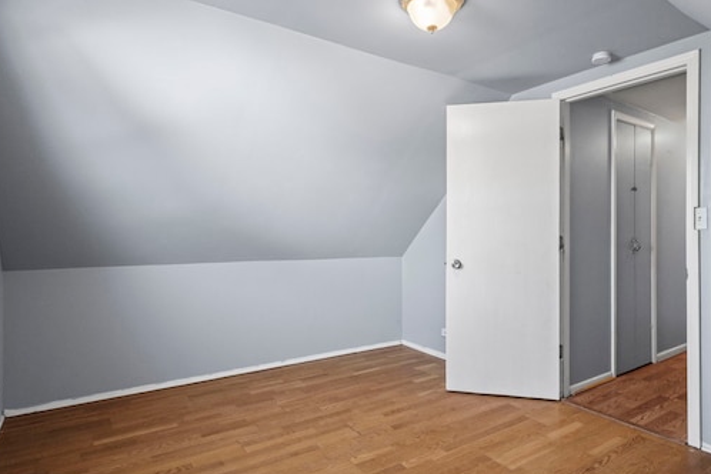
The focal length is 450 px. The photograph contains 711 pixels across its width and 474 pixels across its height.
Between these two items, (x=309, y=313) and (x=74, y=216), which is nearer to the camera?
(x=74, y=216)

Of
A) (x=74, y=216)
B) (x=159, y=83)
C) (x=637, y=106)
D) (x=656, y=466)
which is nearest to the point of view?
(x=656, y=466)

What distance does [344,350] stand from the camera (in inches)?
172

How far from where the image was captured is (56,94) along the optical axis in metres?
2.42

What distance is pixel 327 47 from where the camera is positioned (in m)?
2.65

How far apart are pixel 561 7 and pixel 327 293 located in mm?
2994

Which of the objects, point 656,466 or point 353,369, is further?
point 353,369

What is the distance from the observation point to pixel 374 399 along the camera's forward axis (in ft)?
10.4

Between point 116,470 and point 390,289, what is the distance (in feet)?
9.30

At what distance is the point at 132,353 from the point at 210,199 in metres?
1.30

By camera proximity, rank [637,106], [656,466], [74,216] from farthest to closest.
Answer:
[637,106], [74,216], [656,466]

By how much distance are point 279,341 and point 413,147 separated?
6.69 ft

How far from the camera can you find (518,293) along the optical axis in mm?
3056

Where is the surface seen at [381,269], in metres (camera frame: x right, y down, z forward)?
(0.28, 0.33, 4.58)

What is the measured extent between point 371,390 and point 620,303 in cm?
212

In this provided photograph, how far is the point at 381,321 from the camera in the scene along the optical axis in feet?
15.0

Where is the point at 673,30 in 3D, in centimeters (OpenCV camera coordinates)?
(166, -108, 224)

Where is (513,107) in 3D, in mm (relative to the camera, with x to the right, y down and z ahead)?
(1099, -895, 3066)

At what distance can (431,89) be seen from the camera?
3.18 meters

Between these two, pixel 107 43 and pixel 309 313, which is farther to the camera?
pixel 309 313

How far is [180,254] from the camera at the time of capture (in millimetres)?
3582

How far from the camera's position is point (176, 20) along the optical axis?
2.30m

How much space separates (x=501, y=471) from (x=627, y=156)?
9.25 ft
